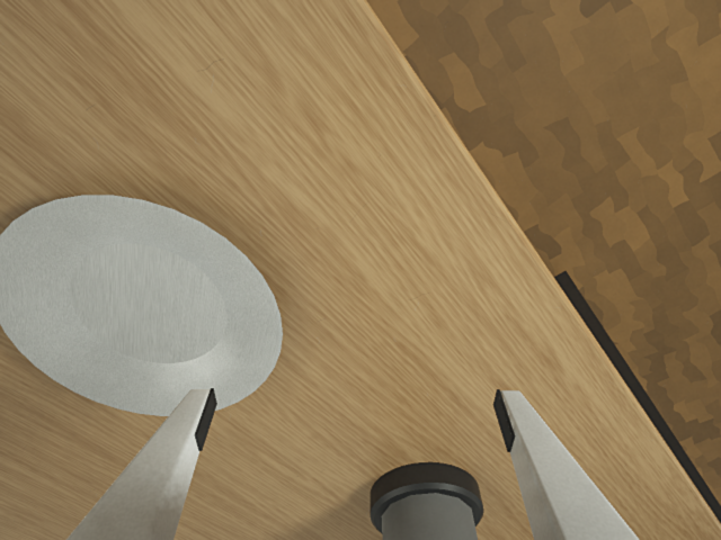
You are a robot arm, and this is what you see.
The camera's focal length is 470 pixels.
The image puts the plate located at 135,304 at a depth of 269 mm.
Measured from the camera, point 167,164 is 227 mm away.
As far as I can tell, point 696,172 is 984 mm from the camera.
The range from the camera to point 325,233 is 248 mm.
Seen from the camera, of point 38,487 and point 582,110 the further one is point 582,110.
